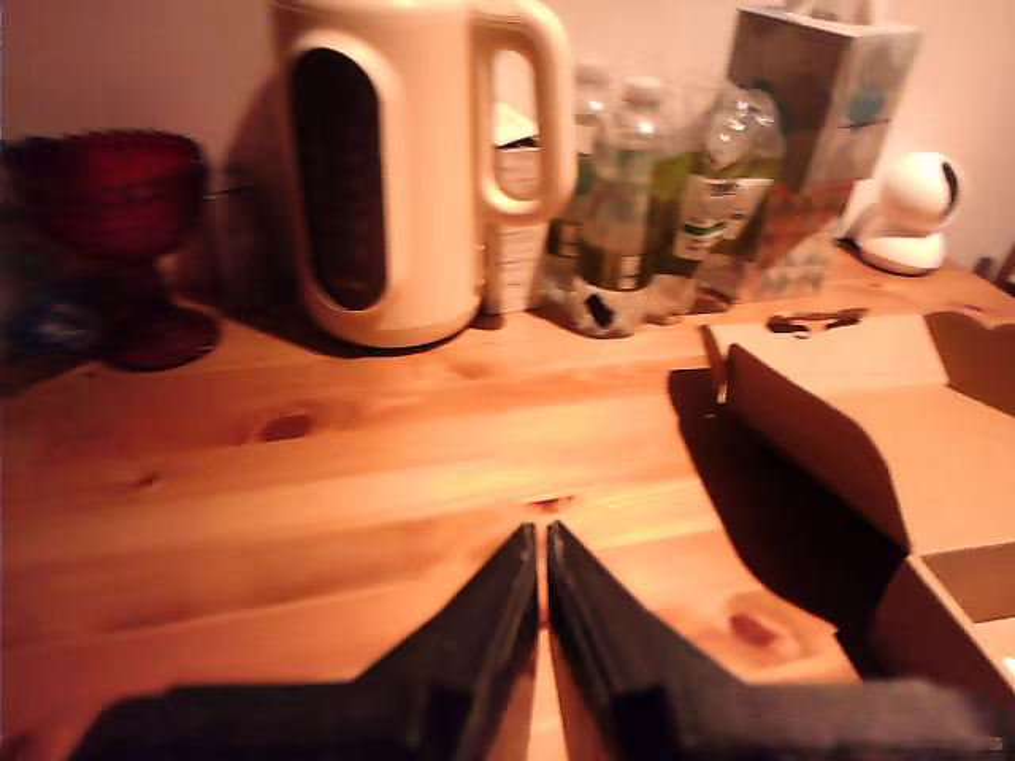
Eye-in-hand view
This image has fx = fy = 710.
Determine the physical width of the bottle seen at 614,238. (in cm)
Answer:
5 centimetres.
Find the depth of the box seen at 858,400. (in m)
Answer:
0.54 metres.
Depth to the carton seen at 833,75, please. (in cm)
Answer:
54 centimetres.
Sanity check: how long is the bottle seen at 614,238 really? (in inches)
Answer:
8 inches.
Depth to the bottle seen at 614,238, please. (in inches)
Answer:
22 inches.
